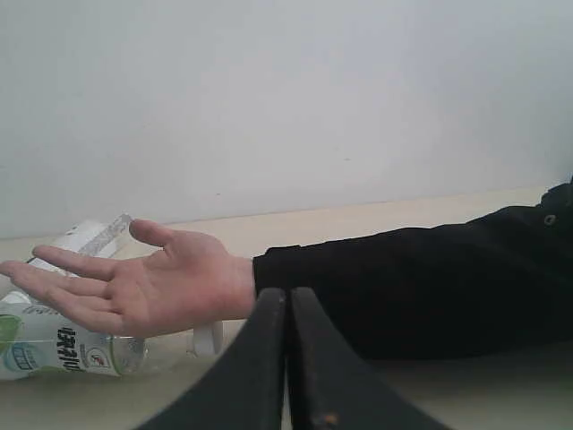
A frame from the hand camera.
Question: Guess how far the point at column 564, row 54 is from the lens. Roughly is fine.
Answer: ~606 mm

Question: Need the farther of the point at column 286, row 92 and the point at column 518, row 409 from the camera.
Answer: the point at column 286, row 92

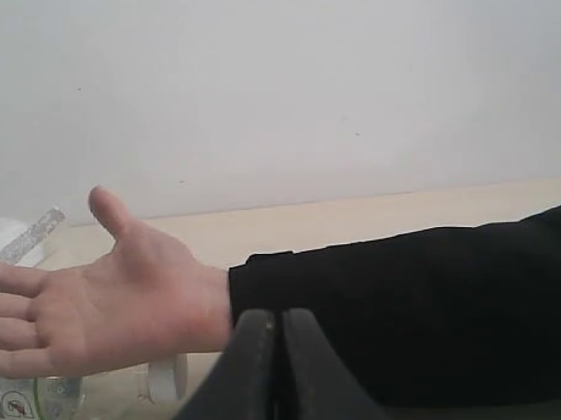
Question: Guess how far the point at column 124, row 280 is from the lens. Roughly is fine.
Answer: ~335 mm

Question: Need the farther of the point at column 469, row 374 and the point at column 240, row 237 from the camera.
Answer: the point at column 240, row 237

